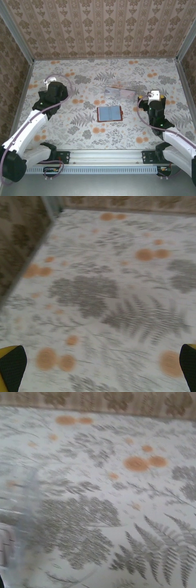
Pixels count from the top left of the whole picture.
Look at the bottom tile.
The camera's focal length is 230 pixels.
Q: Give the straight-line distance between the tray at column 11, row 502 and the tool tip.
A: 9.5 in, roughly.
